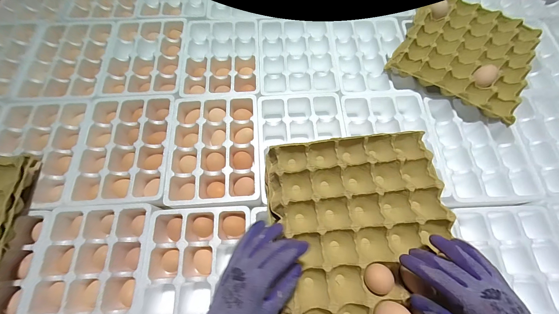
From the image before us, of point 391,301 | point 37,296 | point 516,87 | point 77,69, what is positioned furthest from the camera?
point 77,69

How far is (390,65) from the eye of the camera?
1.755ft

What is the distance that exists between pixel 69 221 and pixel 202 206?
0.25 m

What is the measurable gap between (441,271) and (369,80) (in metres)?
0.43

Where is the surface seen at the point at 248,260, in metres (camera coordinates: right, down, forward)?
(-0.038, 0.125, 0.286)

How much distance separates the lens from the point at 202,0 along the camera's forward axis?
0.65m

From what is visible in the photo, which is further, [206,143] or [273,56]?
[273,56]

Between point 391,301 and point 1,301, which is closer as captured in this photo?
point 391,301

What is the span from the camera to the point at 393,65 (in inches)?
20.75

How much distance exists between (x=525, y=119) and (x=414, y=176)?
0.36 m

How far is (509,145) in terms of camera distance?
0.51 meters

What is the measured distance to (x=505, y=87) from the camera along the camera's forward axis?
1.683ft

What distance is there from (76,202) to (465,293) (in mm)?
618

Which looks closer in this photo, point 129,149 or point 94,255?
point 94,255

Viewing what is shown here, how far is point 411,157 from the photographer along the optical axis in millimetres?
409

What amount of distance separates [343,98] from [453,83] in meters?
0.24

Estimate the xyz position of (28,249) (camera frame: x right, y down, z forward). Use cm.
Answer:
(-44.2, 16.3, 41.4)

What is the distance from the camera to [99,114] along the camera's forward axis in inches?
20.19

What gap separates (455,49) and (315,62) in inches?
12.36

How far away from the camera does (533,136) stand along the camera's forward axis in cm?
51.8

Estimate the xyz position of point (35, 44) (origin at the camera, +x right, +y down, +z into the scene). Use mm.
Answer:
(-586, -271, 565)

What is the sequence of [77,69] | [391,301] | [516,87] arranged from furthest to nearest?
[77,69]
[516,87]
[391,301]

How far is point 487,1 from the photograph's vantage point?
2.168 ft
